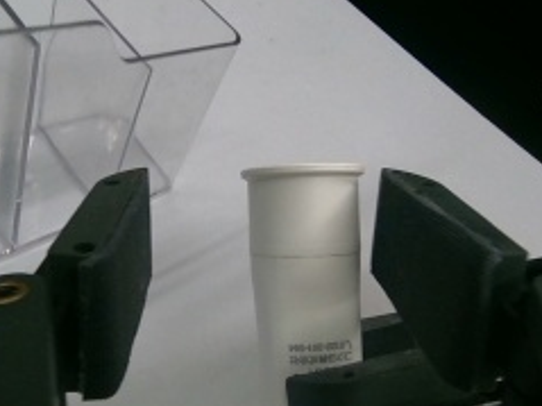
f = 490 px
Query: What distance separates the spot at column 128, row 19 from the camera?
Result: Looks like 0.204 m.
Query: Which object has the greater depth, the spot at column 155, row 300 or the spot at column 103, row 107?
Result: The farther one is the spot at column 155, row 300.
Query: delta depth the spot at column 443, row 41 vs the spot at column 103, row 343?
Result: Looks like 0.647 m.
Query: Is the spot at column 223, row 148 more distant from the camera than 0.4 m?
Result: No
